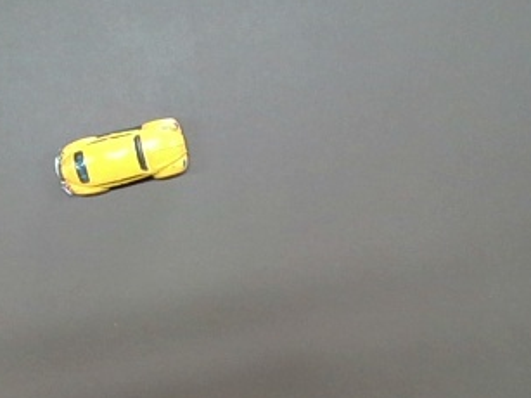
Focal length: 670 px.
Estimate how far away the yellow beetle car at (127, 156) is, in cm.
55.8
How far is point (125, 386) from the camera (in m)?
0.61
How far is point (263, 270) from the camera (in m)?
0.59
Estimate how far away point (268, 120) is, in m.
0.57
